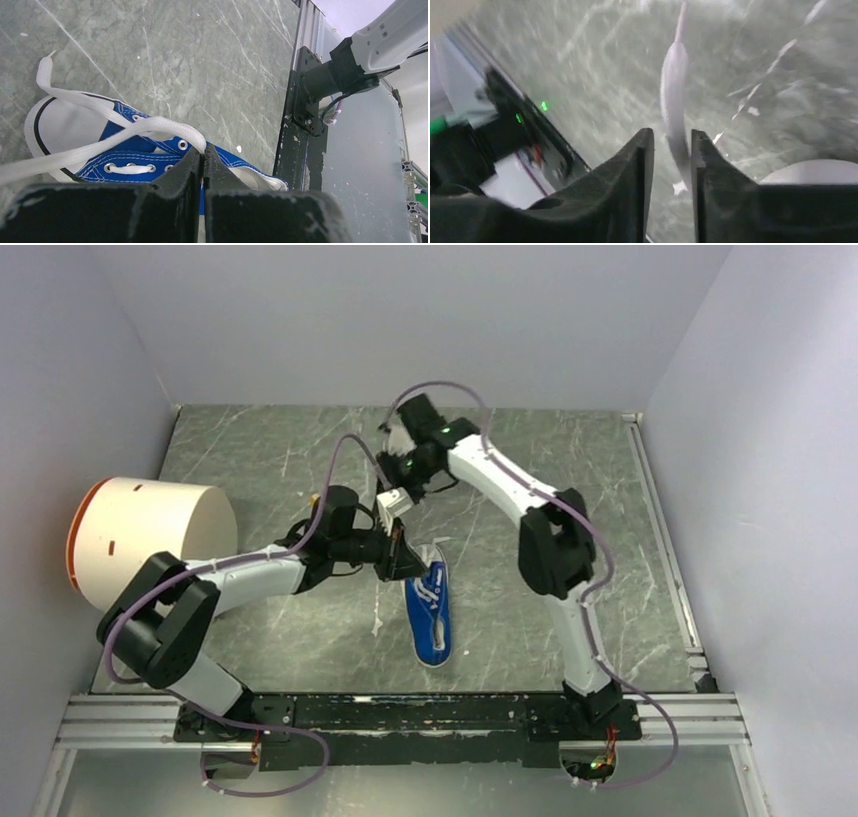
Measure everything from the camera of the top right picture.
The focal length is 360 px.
the spot at pixel (511, 92)–the spot at pixel (573, 88) distance (centimetres)	16.4
more distant of the spot at pixel (624, 14) / the spot at pixel (573, 88)	spot at pixel (573, 88)
Euclidean distance the spot at pixel (585, 20) to the spot at pixel (591, 116) (centimetres)	11.8
camera-to-spot at pixel (473, 167) distance (centimetres)	47.1
range to the spot at pixel (591, 116) (centimetres)	41.8
measured depth of the spot at pixel (511, 92) (centimetres)	53.8
more distant of the spot at pixel (585, 20) / the spot at pixel (453, 50)	spot at pixel (453, 50)
